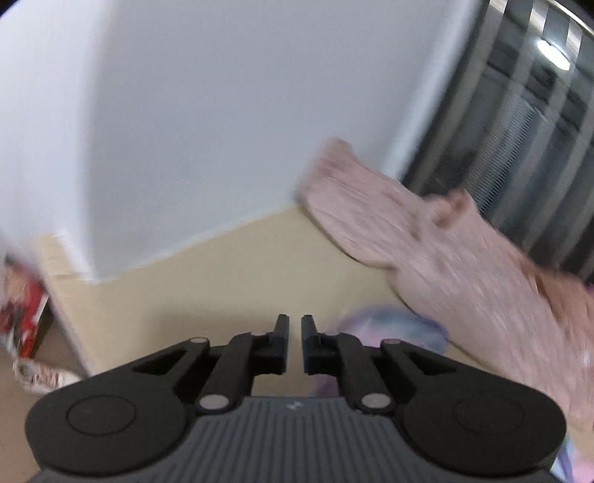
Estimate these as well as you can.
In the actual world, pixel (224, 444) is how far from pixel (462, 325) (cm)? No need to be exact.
around 34cm
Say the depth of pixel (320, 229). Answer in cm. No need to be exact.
around 38cm
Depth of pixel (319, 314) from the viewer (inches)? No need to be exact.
around 10in
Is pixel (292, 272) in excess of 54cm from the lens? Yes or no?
no
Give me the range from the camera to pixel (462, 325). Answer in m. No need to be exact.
around 0.30m
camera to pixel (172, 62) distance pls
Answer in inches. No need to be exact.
around 6in
